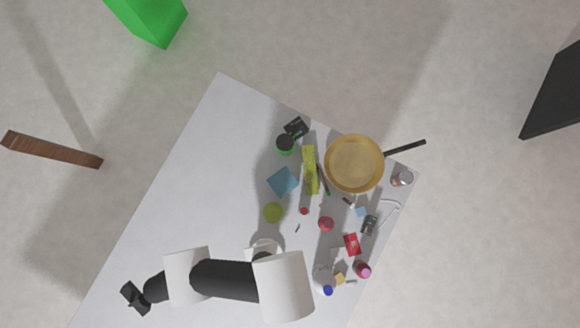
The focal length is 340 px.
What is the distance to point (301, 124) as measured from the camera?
1.375 meters

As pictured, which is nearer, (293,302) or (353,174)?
(293,302)

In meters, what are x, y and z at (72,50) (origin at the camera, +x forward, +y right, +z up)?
(2.282, -1.452, 0.754)

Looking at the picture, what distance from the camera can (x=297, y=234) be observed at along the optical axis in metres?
1.342

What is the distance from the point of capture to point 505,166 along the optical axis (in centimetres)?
211.3

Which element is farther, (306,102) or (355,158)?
(306,102)

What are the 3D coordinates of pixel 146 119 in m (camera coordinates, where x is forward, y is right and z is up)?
(2.202, -0.926, 0.284)

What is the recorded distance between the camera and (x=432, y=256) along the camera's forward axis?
204.3cm

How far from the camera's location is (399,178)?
4.061 feet

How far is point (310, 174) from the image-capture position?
1.336 m

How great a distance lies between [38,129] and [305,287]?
7.573 feet

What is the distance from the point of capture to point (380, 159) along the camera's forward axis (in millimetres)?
1348

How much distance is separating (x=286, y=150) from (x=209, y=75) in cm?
120.5

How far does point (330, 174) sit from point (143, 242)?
0.781m

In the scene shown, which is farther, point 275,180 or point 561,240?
point 561,240

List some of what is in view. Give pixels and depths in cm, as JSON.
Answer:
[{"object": "can", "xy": [401, 178], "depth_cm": 123.2}, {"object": "jar", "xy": [285, 144], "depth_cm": 128.6}, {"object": "card", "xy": [352, 244], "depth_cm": 133.1}, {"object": "marker", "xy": [323, 180], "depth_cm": 135.6}]

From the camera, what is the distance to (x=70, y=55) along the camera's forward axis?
2.277 meters

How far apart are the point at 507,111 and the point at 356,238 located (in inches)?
59.92
